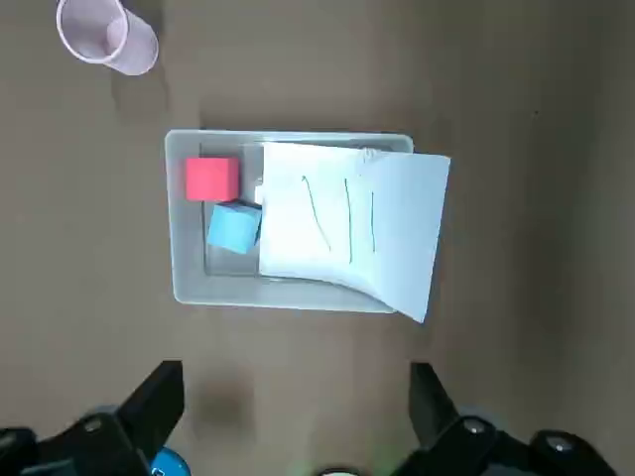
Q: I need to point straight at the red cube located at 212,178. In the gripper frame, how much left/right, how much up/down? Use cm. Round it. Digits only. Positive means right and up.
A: [-15, 9]
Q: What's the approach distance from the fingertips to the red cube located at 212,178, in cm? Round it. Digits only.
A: 40
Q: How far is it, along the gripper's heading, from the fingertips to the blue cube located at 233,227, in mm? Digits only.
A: 411
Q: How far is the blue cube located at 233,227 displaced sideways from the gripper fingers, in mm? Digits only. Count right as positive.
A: -124
